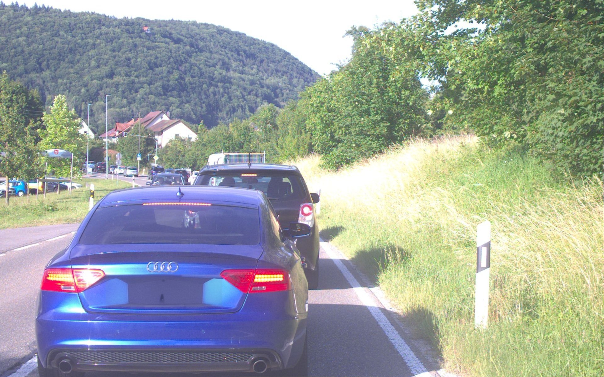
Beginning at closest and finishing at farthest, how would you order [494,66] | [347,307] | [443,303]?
[443,303], [347,307], [494,66]

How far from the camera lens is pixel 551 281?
1080 cm

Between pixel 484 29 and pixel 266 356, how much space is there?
21.7 m

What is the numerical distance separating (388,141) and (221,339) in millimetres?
51395

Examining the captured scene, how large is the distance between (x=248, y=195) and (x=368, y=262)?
10.4m

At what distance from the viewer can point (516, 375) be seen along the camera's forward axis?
7566 millimetres

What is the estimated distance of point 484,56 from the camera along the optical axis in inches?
1060

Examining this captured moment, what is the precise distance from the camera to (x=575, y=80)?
814 inches

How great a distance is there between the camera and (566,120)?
20285mm

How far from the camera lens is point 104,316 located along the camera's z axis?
6.57 meters

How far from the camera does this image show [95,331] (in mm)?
6496

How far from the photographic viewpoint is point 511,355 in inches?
323

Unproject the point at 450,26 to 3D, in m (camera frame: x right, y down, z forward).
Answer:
(3.83, -4.01, 27.47)

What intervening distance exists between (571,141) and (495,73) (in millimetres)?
4821

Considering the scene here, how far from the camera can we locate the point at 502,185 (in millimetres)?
25144

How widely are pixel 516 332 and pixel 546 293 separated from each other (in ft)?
7.31

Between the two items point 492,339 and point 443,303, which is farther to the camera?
point 443,303

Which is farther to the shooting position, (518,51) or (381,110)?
(381,110)

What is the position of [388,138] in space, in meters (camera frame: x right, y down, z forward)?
(4.74, -2.47, 57.56)

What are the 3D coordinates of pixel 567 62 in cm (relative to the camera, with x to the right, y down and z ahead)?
(505, -230, 2036)

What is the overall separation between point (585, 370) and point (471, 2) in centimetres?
2235

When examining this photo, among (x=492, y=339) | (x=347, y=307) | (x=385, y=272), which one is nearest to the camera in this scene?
(x=492, y=339)

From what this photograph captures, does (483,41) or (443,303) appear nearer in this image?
(443,303)
